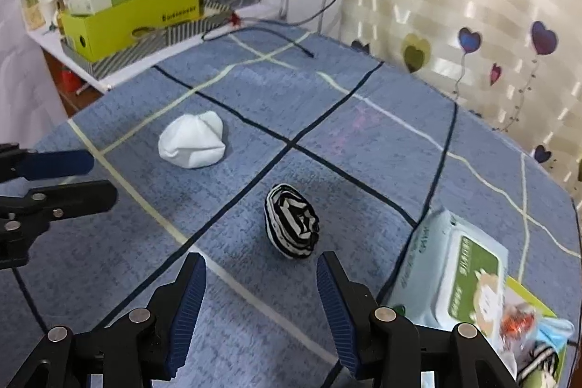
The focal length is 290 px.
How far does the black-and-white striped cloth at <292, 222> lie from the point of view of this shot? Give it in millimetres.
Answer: 232 mm
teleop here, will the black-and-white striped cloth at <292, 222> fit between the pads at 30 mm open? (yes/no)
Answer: no
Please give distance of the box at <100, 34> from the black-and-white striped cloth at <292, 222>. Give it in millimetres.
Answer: 465 mm
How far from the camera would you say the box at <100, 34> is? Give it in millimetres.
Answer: 406 mm
